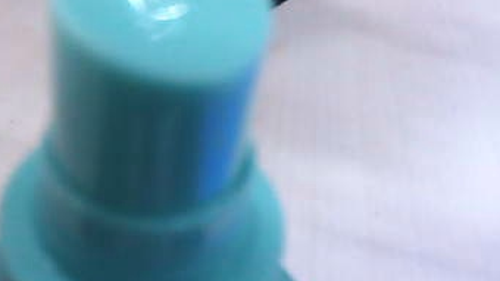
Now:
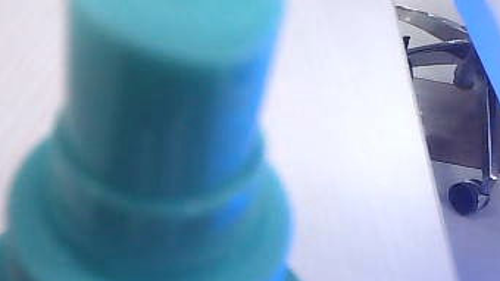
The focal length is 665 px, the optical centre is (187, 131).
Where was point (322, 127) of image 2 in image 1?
[450, 122]
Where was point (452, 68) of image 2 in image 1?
out of view
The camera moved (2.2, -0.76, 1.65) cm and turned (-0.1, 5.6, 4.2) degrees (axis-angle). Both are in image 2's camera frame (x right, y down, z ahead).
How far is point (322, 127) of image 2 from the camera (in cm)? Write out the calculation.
In image 1: (450, 122)
Lens distortion: small
With the camera's turn undone = (450, 122) rotated by (0.1, -5.6, -4.2) degrees = (376, 105)
Disparity in x = 376 - 322 = 54 px
Pixels from centre = 376 - 187 = 189 px
Depth = (focal length * move right - pixels from centre * move ahead) / disparity = (665 * 2.2 - 189 * 1.65) / 54 = (1463 - 311.85) / 54 = 1151.15 / 54 = 21.3 cm
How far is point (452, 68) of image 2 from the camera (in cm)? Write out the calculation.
In image 1: out of view, so can't triangulate
Estimated depth ~ 137.1 cm
